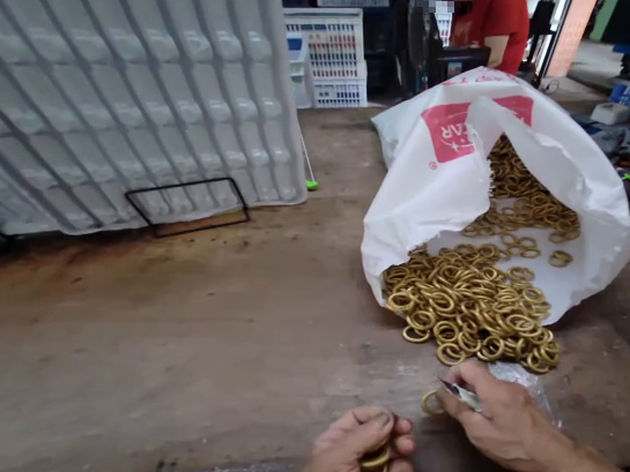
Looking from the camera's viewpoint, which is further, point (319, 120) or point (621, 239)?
point (319, 120)

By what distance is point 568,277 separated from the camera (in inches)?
16.76

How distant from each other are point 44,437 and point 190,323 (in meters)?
0.174

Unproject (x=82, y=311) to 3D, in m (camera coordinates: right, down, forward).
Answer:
(-0.281, 0.129, 0.508)

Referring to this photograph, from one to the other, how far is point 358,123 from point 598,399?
979 millimetres

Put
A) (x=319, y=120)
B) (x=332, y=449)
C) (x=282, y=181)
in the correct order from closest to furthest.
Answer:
1. (x=332, y=449)
2. (x=282, y=181)
3. (x=319, y=120)

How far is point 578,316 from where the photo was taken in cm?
37.2

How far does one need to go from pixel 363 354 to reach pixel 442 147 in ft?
1.285

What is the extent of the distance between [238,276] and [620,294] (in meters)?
0.514

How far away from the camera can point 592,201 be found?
0.330 meters

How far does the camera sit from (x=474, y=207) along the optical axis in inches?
15.27

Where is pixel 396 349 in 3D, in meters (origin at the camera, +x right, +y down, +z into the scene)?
(0.090, 0.168, 0.374)

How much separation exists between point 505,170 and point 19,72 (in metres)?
0.657

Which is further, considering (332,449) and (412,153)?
(412,153)

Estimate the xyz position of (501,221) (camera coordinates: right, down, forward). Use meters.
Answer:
(0.309, -0.035, 0.554)

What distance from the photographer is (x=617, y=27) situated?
629 mm

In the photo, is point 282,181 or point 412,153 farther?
point 282,181

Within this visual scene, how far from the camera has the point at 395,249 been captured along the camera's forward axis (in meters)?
0.401

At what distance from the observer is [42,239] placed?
0.675 meters

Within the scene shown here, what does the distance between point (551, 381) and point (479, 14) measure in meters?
1.774

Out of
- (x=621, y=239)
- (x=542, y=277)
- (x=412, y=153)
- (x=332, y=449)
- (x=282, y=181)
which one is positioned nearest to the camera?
(x=332, y=449)

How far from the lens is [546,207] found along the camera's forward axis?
1.803 ft

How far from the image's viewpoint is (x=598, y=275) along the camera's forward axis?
31.8 centimetres
